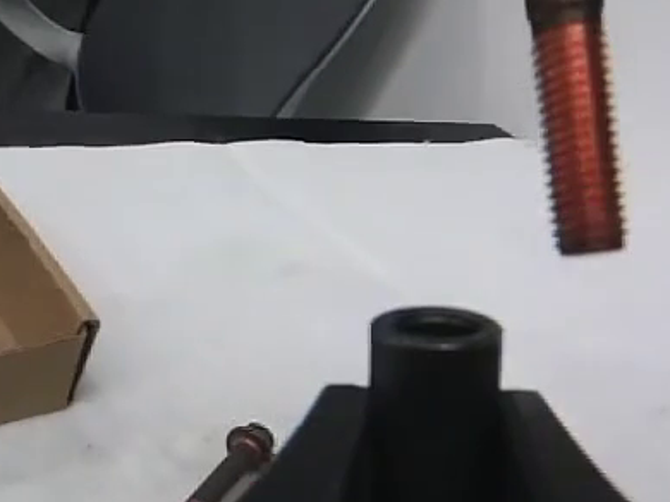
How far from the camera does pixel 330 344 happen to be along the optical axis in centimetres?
43.4

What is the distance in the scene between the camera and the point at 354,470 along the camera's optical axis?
9.9 cm

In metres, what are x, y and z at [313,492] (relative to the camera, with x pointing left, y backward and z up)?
(0.002, -0.088, -0.025)

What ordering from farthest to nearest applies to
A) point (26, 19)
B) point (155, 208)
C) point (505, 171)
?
point (26, 19)
point (505, 171)
point (155, 208)

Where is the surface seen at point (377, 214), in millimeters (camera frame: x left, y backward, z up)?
(-29, -588, 26)

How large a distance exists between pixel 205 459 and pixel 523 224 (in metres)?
0.384

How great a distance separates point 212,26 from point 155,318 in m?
0.671

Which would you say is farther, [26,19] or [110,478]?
[26,19]

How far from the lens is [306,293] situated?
1.538 ft

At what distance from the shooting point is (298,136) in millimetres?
677

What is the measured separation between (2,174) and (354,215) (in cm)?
21.4

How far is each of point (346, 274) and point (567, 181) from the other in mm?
399

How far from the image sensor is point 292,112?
94.7cm

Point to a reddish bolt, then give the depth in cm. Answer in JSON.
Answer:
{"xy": [572, 107], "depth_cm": 10.3}

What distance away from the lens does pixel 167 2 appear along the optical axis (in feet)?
3.500

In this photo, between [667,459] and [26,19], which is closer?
[667,459]

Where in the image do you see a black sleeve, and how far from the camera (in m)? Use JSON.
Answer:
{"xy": [435, 365], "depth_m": 0.104}

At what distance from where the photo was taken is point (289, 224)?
536mm

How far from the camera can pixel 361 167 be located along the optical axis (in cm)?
65.6
